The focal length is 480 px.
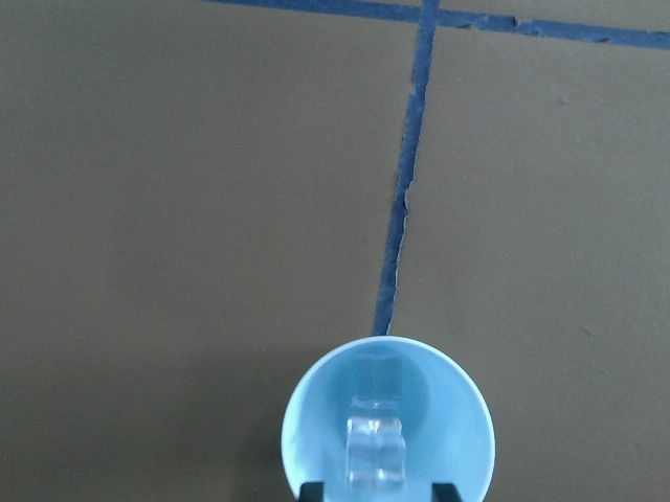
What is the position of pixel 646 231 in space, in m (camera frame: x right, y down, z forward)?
(0.165, -0.009, 0.257)

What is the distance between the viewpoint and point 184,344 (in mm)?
268

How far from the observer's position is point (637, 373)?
25.1cm

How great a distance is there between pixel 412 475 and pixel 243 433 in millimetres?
94

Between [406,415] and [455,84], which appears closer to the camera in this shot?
[406,415]

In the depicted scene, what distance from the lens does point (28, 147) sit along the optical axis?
285 mm

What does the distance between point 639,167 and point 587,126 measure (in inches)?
1.38

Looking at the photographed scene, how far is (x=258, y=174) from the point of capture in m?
0.275

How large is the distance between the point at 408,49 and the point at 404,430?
20.8 centimetres

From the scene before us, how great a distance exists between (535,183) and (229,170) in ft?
0.557

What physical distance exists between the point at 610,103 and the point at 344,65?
14.8cm

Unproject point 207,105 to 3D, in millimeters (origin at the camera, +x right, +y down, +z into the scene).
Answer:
(-74, -84, 280)

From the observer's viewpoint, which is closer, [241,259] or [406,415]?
[406,415]

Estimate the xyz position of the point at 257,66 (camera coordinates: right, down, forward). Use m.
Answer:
(-0.046, -0.106, 0.281)

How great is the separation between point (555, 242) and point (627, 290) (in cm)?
4.4

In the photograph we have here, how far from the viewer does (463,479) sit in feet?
0.626

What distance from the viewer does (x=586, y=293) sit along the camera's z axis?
0.841 feet

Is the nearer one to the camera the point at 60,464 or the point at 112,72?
the point at 60,464

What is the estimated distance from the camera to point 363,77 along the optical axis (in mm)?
276

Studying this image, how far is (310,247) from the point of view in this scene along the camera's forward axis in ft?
0.881

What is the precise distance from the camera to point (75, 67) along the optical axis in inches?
11.35
